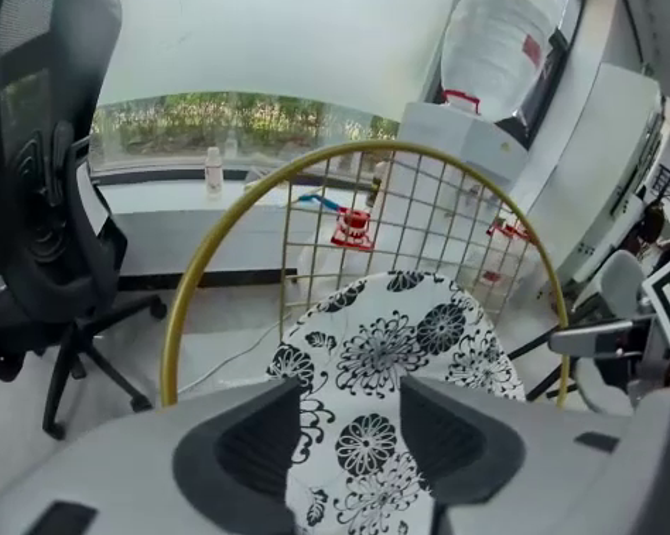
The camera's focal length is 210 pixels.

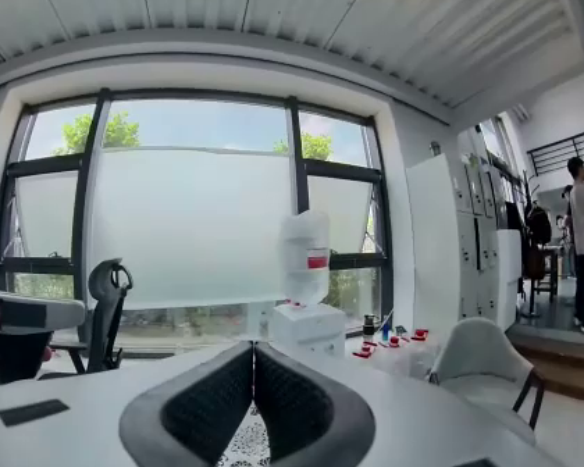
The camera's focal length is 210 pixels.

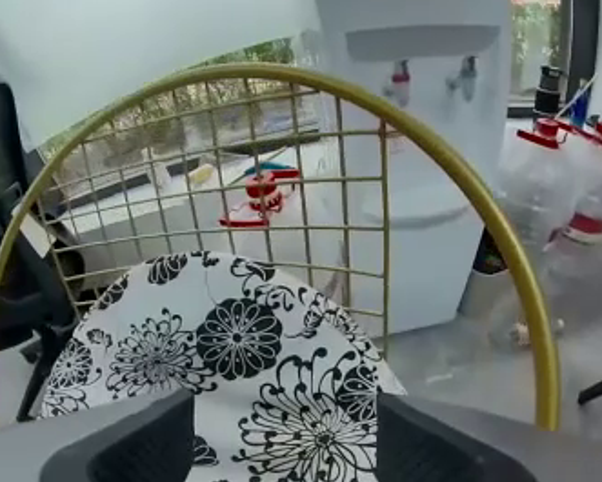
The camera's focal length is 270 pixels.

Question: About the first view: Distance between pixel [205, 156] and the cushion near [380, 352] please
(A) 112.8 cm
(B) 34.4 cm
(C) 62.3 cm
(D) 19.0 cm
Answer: (A)

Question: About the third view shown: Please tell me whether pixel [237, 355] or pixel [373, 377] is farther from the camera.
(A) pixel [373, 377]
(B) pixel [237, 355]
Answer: (B)

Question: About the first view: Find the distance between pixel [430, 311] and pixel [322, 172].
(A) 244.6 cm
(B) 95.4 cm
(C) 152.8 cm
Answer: (B)

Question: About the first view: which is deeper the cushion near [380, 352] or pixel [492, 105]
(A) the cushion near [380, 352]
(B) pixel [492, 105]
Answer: (B)

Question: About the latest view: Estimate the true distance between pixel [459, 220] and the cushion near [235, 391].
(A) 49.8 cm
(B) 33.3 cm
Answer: (A)

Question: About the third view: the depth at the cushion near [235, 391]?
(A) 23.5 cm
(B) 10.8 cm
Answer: (A)

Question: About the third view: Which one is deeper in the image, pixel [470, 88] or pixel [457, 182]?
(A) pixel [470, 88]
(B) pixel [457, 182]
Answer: (A)

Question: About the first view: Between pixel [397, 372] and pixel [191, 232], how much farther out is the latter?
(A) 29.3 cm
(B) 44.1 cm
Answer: (B)

